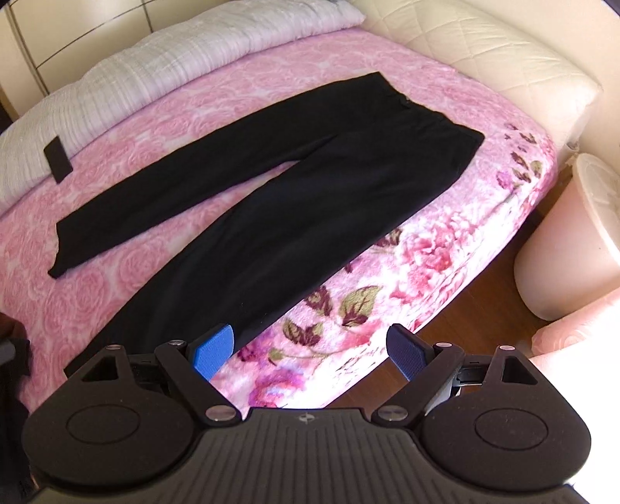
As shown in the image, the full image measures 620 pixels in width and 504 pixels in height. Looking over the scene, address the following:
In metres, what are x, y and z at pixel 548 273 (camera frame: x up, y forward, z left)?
(-0.027, 0.754, -0.814)

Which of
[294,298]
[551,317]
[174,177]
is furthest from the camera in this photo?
[551,317]

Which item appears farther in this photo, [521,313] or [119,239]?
[521,313]

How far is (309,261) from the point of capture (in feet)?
1.471

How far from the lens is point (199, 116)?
67.3cm

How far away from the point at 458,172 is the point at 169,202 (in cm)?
59.8

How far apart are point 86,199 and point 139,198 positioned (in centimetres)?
20.2

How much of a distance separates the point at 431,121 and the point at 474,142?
0.373ft

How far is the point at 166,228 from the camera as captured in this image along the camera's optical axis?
0.516 m

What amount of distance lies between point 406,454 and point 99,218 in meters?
0.724

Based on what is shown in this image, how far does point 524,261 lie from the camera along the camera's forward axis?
34.76 inches

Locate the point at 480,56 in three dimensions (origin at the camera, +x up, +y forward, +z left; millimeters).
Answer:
(689, 641, -551)

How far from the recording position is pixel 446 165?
52.1 centimetres

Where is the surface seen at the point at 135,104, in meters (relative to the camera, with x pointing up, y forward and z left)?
(0.513, 0.684, 0.562)

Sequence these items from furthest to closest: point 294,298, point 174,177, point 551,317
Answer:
point 551,317, point 174,177, point 294,298

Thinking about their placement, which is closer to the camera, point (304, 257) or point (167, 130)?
point (304, 257)

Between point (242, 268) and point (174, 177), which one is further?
point (174, 177)

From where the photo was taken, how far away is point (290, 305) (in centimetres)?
42.0

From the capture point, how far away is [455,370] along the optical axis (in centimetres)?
7.9

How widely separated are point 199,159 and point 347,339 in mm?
494

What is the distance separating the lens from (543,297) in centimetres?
79.7

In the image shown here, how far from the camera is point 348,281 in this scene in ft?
1.439

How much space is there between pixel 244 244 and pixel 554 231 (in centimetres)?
96.2
